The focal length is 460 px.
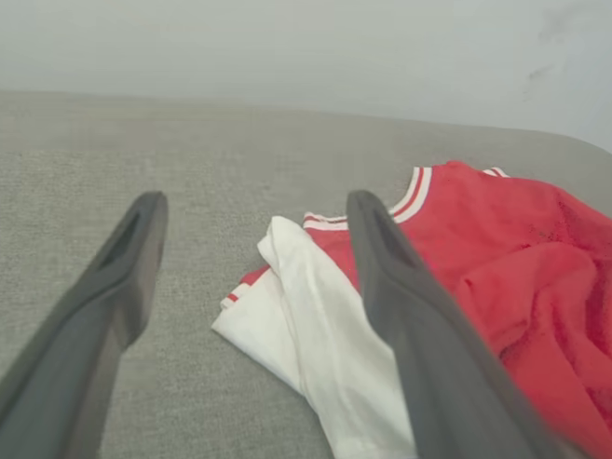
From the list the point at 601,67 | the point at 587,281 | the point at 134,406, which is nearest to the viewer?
the point at 134,406

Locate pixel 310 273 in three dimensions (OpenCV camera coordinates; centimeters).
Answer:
(0.2, 2.0, 22.2)

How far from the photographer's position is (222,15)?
1.747 ft

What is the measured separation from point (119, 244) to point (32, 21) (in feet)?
1.712

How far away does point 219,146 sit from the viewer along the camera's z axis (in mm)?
346

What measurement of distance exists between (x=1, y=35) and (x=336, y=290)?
49.7cm

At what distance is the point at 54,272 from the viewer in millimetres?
220

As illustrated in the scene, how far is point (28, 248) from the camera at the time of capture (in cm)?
22.5

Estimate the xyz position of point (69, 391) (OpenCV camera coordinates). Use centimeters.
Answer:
(-3.2, 2.2, 6.2)

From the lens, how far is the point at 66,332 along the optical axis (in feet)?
0.223

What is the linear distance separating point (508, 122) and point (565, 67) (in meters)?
0.132

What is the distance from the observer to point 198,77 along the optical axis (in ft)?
1.897

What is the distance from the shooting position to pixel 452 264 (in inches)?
11.61

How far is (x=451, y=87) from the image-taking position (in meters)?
0.736

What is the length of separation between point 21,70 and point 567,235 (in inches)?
22.89

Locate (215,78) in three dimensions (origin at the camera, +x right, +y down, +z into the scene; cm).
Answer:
(-12.2, -20.3, 58.7)

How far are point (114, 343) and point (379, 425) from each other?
0.149 meters

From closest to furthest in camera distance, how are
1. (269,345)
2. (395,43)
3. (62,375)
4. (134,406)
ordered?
(62,375) → (134,406) → (269,345) → (395,43)

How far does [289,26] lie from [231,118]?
0.251 meters

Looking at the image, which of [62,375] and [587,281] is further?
[587,281]

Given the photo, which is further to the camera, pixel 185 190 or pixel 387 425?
pixel 185 190

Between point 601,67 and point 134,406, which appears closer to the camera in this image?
point 134,406

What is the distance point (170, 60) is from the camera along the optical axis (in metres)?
0.549
